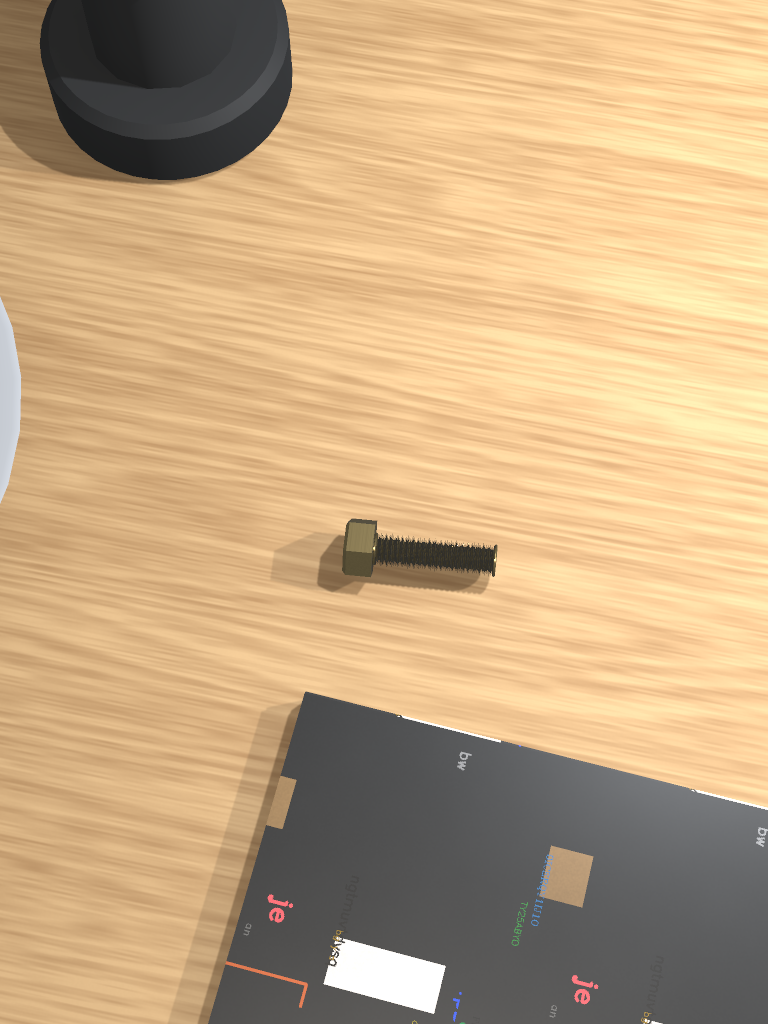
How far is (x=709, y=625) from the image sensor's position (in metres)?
0.628

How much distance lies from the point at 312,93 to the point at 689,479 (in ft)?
0.722

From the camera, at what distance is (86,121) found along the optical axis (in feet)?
2.218

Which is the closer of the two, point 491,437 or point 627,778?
point 627,778

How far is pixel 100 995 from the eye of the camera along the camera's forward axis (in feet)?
1.904

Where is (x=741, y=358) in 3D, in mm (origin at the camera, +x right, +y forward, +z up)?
(134, 669, 58)

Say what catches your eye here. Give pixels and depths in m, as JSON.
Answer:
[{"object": "bolt", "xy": [406, 552], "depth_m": 0.625}]

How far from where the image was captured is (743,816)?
1.940ft

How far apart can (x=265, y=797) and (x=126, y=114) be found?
261 millimetres

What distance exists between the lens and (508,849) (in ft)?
1.927

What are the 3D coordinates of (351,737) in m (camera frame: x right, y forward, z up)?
(-0.011, 0.603, -0.076)

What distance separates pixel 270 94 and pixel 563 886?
1.041 feet

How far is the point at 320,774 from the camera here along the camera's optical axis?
0.598 m

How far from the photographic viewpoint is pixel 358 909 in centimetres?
58.0

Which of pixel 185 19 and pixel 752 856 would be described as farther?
pixel 185 19

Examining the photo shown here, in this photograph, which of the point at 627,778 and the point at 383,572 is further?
the point at 383,572

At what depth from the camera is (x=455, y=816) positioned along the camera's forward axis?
592 millimetres

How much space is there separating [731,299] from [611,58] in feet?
0.389
